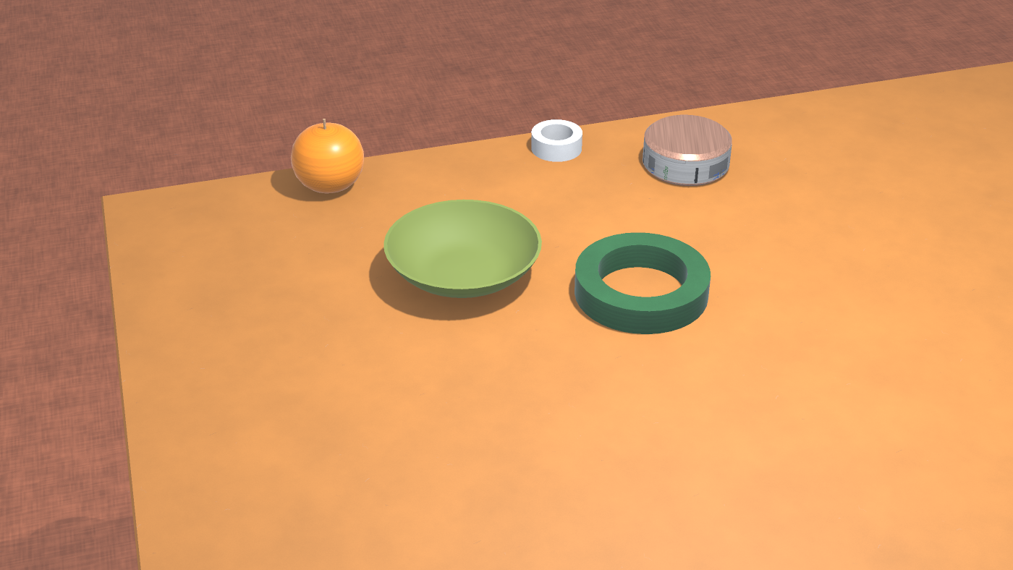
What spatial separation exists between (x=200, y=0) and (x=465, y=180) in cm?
245.2

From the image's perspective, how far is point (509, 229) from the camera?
122.7cm

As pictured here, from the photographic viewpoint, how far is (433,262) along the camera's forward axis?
121.2 centimetres

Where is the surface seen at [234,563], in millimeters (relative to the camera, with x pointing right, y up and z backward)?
(-185, -189, -935)

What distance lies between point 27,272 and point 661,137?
1657 millimetres

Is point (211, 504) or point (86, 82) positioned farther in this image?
point (86, 82)

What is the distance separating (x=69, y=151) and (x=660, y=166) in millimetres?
1975

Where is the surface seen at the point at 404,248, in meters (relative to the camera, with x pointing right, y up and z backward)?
(-0.090, 0.032, -1.208)

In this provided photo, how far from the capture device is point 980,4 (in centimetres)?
355.0

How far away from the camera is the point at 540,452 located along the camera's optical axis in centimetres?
102.3

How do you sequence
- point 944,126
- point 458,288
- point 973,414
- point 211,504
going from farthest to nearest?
point 944,126 → point 458,288 → point 973,414 → point 211,504

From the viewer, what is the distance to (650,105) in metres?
3.120

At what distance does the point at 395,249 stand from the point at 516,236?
0.358 ft

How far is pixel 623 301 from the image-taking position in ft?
3.719

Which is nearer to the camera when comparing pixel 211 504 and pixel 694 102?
pixel 211 504

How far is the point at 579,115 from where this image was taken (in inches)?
121.37

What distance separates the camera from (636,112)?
3.093 meters
